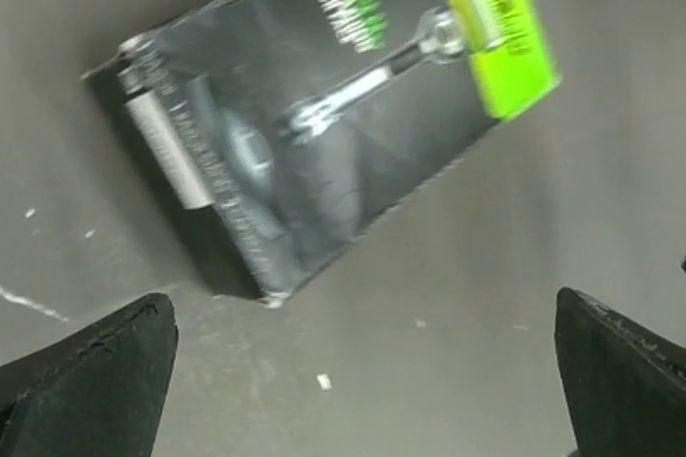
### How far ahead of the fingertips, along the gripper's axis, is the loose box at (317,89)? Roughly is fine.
11 centimetres

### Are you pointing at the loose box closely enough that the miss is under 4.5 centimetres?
yes

